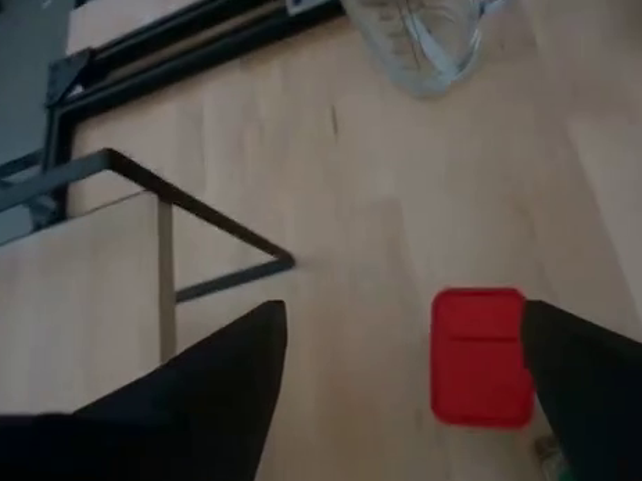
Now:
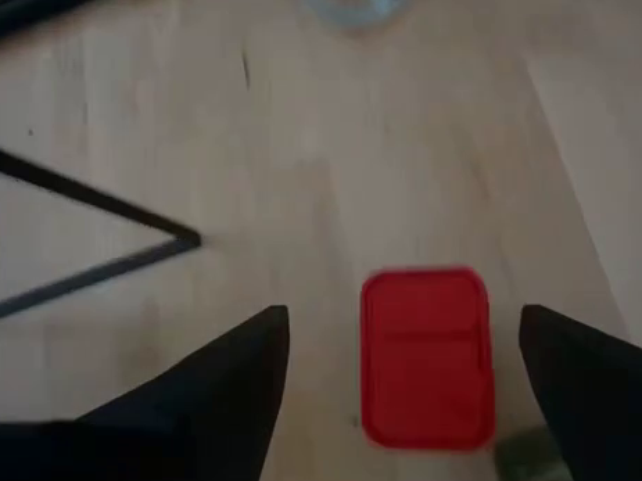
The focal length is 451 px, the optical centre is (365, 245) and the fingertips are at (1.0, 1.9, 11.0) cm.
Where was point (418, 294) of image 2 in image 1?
[476, 306]
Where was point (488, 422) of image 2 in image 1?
[529, 408]
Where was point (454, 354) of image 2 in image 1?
[504, 353]
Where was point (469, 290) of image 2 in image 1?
[516, 305]
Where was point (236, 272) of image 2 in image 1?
[324, 287]
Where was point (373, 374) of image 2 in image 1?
[441, 366]
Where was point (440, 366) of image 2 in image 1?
[493, 362]
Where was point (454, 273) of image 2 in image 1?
[504, 292]
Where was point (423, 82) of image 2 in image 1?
[482, 138]
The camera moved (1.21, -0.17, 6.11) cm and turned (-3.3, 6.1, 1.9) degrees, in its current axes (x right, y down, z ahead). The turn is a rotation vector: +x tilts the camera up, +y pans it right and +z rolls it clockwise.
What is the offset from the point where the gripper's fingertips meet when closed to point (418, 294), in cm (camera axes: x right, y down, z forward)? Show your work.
Match in image 1: (476, 306)
Lens distortion: small
Corrected for the turn = (476, 306) rotated by (3.3, -6.1, -1.9) degrees = (427, 276)
Shift in y = 276 - 294 = -18 px
Pixels from centre = 276 - 245 = 31 px
Depth = (focal length × move down - pixels from centre × move ahead) / shift = (451 × (-0.17) - 31 × 6.11) / (-18) = (-76.67 - 189.41) / (-18) = -266.08 / (-18) = 14.8 cm
Right of the camera = (x - centre x) × depth / focal length = (418 - 365) × 14.8 / 451 = 1.7 cm
Down from the camera = (y - centre y) × depth / focal length = (294 - 245) × 14.8 / 451 = 1.6 cm
From the fingertips = (right, down, depth) - fingertips = (1.7, 1.6, 14.8) - (1.0, 1.9, 11.0) = (0.7, -0.3, 3.8) cm
Between the fingers? no
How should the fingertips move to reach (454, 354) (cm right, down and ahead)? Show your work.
Match in image 1: (504, 353)
Lens distortion: small
Corrected for the turn = (504, 353) rotated by (3.3, -6.1, -1.9) degrees = (455, 320)
Shift in y = 320 - 354 = -34 px
Pixels from centre = 320 - 245 = 75 px
Depth = (focal length × move down - pixels from centre × move ahead) / shift = (451 × (-0.17) - 75 × 6.11) / (-34) = (-76.67 - 458.25) / (-34) = -534.92 / (-34) = 15.7 cm
Right of the camera = (x - centre x) × depth / focal length = (454 - 365) × 15.7 / 451 = 3.1 cm
Down from the camera = (y - centre y) × depth / focal length = (354 - 245) × 15.7 / 451 = 3.8 cm
From the fingertips = (right, down, depth) - fingertips = (3.1, 3.8, 15.7) - (1.0, 1.9, 11.0) = (2.1, 1.9, 4.7) cm
Between the fingers? no
